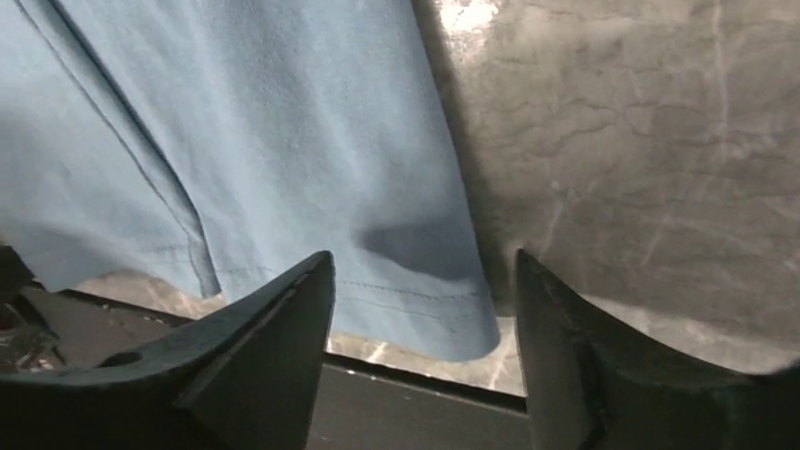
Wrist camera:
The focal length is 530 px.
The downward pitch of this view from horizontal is 41°.
